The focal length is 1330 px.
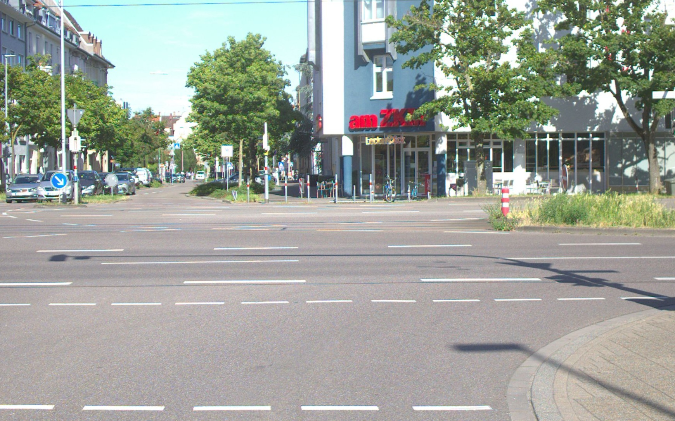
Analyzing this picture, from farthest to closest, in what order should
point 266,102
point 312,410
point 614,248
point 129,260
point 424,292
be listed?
point 266,102 → point 614,248 → point 129,260 → point 424,292 → point 312,410

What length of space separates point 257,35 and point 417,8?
60.3 feet

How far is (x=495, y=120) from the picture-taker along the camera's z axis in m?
50.4

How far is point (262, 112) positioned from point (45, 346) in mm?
65153

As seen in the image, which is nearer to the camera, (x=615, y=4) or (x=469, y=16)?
(x=615, y=4)

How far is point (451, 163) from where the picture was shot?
6118 cm

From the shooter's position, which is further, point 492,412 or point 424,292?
point 424,292

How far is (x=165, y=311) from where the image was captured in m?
14.0

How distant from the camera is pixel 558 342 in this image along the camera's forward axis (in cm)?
1166

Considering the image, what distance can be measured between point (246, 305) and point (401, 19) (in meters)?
38.8

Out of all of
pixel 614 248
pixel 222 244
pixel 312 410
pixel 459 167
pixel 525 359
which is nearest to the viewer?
pixel 312 410

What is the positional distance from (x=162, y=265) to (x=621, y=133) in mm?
45385

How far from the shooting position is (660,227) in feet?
83.8

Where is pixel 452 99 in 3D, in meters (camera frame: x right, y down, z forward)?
(4.59, -4.41, 53.17)

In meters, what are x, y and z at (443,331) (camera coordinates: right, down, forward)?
(0.99, 1.13, 12.49)

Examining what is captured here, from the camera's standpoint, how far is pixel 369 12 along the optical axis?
205 feet

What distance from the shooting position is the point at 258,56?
76485 mm

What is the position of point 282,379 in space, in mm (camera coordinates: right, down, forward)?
(-407, 1248, 9885)

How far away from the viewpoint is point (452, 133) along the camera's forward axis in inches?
2404

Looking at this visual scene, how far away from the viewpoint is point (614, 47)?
180ft

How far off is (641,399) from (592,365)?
158cm

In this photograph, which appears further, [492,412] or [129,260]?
[129,260]

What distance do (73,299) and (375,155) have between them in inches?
1974
